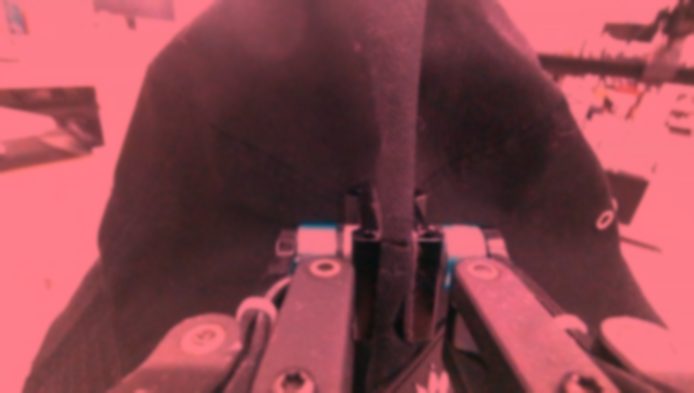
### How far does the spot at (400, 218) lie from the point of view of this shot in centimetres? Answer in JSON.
{"estimate_cm": 8.6}

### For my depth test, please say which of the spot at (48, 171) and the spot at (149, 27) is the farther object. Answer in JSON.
{"estimate": "spot at (149, 27)"}

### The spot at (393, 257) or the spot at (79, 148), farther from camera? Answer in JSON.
{"estimate": "spot at (79, 148)"}

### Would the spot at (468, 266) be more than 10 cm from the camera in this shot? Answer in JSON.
{"estimate": false}

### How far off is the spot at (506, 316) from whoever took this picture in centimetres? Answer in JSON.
{"estimate_cm": 6.2}

